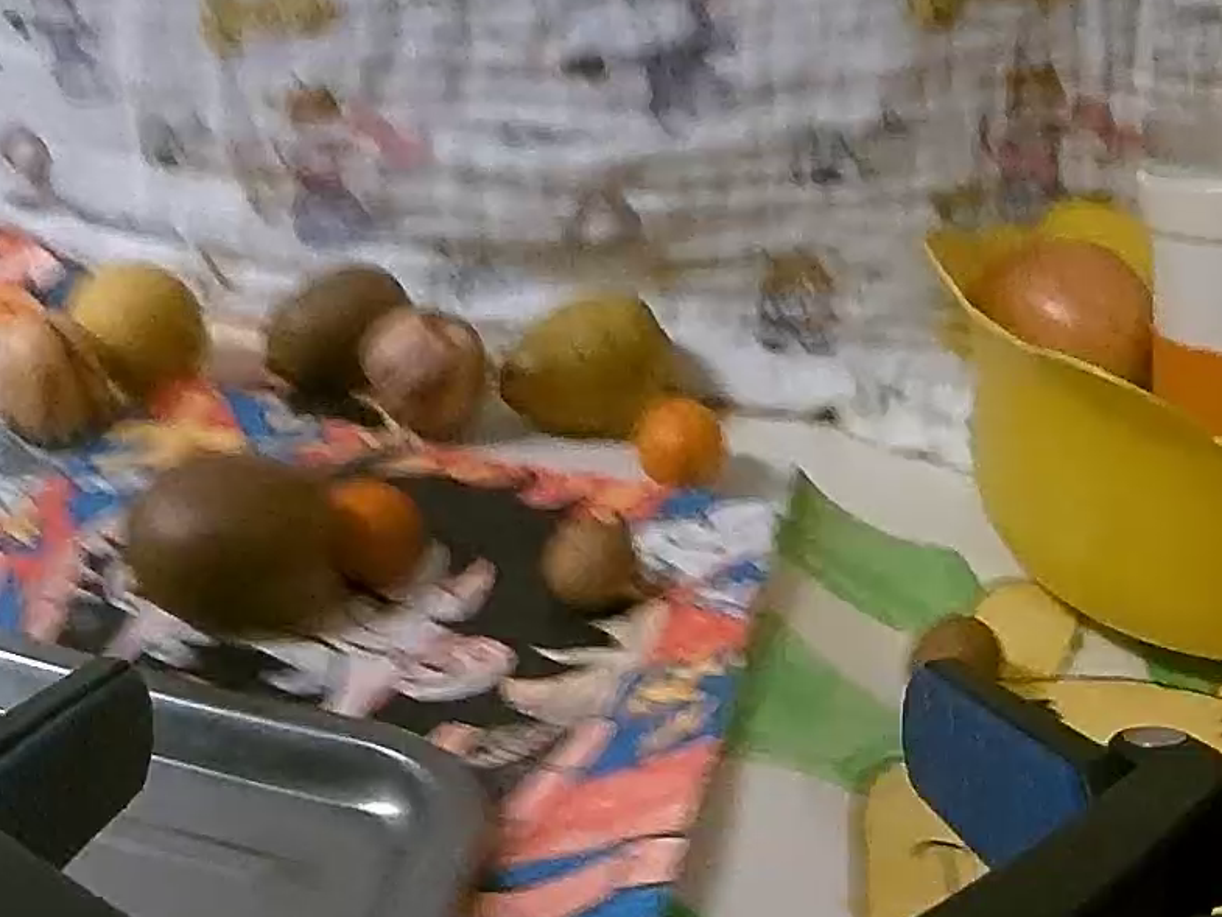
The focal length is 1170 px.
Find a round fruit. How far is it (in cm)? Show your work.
Pixel: (379, 534)
Opposite edges: (374, 478), (384, 594)
Apparent size = √((384 − 374)² + (594 − 478)²) = 116 px
Real size ≈ 3.7 cm
Depth = focal length × real size / apparent size = 1170 × 3.7 / 116 = 37.3 cm
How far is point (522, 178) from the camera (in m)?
0.491
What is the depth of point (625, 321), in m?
0.450
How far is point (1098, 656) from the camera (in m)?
0.331
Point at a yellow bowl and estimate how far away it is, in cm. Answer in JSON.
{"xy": [1193, 541], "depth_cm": 28.6}
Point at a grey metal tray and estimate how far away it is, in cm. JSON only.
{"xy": [293, 843], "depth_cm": 26.1}
